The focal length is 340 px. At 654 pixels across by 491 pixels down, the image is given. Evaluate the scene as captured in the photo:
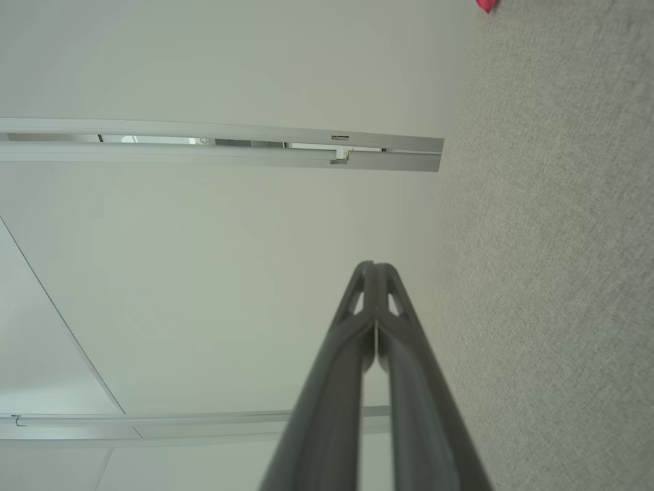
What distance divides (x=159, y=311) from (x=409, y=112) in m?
0.848

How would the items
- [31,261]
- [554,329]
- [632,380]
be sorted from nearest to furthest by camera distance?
[632,380] → [554,329] → [31,261]

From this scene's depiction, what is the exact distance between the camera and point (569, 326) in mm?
168

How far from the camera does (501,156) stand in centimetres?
24.1

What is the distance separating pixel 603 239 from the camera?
0.146 metres

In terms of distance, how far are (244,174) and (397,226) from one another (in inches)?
14.58

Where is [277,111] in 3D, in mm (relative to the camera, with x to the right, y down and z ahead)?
(-96, -264, 678)

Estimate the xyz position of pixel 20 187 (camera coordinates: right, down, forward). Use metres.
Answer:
(-0.681, -0.130, 0.797)

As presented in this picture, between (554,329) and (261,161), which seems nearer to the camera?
(554,329)

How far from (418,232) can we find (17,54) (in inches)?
34.45

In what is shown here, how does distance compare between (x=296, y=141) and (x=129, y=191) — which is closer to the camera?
(x=296, y=141)

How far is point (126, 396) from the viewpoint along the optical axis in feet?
3.969

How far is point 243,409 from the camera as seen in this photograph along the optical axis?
1255 millimetres

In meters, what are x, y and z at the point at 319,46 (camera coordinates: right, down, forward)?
(-0.014, -0.360, 0.608)

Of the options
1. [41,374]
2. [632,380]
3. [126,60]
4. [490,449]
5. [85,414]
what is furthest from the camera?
[85,414]

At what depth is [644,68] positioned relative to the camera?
0.125 meters

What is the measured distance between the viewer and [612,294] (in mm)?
141

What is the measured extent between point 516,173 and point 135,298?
1011mm

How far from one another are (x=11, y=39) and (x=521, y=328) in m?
0.925

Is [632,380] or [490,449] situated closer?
[632,380]

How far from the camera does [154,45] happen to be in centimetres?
62.8

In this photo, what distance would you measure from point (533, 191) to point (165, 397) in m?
1.355

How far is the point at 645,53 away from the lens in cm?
12.4
